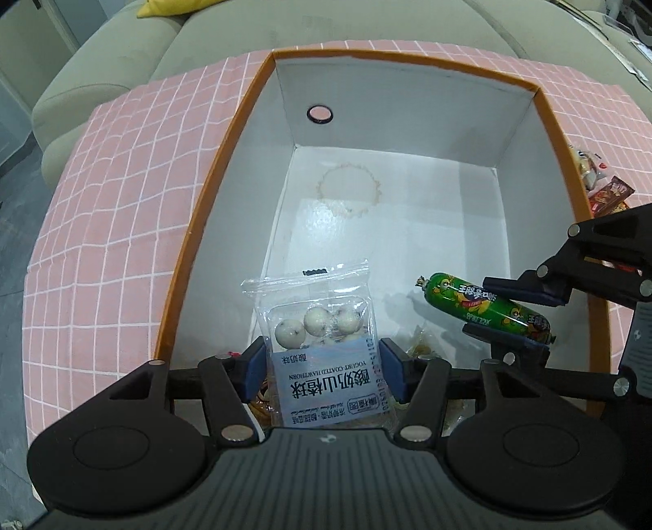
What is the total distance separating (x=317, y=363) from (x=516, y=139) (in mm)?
245

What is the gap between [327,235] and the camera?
25.5 centimetres

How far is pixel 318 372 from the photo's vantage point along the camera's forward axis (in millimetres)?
141

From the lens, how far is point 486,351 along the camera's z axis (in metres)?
0.212

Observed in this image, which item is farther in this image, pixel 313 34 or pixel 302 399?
pixel 313 34

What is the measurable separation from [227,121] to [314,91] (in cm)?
14.5

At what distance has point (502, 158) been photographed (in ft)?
0.812

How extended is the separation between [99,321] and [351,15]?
61.3 centimetres

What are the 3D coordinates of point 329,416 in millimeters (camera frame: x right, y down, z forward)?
(1, 69, 134)

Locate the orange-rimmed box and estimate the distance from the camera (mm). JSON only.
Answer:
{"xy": [192, 245], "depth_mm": 135}

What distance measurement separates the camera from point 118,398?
0.067 meters

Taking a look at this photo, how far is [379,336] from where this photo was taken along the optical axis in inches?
8.86

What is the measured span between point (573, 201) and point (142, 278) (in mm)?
351

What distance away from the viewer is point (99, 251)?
26.8cm

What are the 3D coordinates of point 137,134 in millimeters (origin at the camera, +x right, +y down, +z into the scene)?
(-266, -194, 333)

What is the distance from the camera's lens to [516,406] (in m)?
0.060

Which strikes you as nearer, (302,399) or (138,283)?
(302,399)
